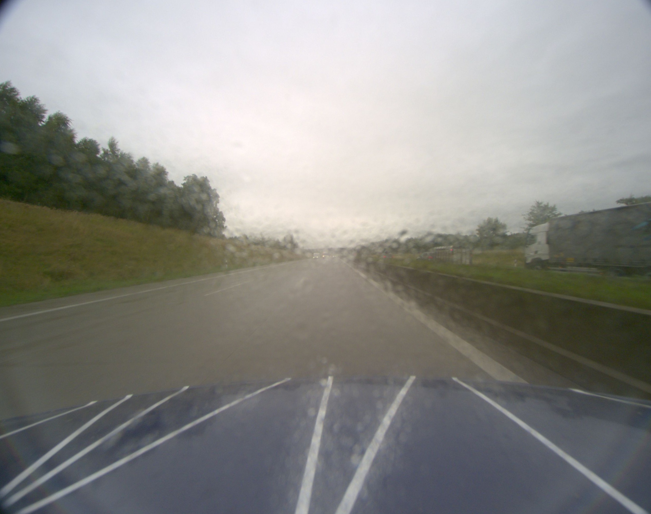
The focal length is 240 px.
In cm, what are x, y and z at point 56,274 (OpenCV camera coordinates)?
(-1547, 101, 1435)

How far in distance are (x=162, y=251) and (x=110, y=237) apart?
433 cm

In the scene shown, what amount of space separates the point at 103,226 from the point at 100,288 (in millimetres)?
17293

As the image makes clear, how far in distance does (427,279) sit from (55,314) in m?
11.8

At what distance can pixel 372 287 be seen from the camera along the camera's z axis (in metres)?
11.0

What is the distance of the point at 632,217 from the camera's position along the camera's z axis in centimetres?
1174

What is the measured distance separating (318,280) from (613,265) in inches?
633

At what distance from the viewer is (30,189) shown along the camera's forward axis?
28.1m

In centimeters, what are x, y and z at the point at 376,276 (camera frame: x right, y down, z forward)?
(322, 121, 1504)

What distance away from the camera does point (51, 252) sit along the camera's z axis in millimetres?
16409

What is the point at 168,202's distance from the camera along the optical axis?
155 ft

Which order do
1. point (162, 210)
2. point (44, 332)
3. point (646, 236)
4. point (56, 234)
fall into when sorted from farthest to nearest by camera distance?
point (162, 210) > point (56, 234) > point (646, 236) > point (44, 332)

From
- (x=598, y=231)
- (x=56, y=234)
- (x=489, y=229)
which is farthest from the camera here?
(x=489, y=229)

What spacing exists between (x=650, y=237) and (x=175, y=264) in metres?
33.3

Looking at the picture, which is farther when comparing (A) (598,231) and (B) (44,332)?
(A) (598,231)

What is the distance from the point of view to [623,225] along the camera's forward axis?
1210 cm

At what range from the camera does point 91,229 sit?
917 inches

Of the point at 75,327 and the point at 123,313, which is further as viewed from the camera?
the point at 123,313

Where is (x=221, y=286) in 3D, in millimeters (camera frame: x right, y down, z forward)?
(-5771, 1659, 13591)

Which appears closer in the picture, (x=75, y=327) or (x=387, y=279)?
(x=75, y=327)

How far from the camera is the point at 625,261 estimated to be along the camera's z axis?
11954 millimetres

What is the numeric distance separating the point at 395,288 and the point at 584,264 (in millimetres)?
13178

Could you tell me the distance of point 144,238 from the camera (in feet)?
92.0
